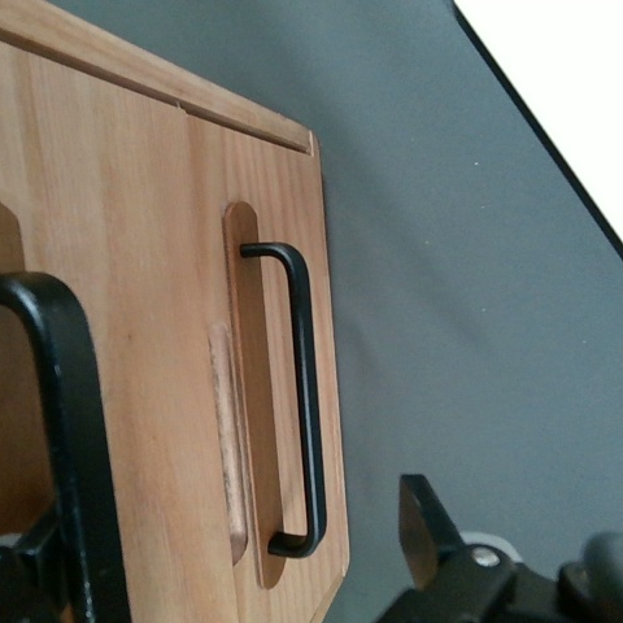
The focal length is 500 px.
how far left or right do the fingers have to go to be in line with the black handle @ <46, 305>
A. right by 4.2 centimetres
B. left by 4.2 centimetres
B
In the wrist camera's image, what's the vertical gap between the black handle @ <46, 305> and the gripper's pointing direction?
A. up by 6.0 centimetres
B. down by 6.0 centimetres
A
What's the distance to the black handle @ <46, 305> from the camera position?
A. 11.2 centimetres
B. 7.0 centimetres
C. 17.9 centimetres
D. 4.4 centimetres
A
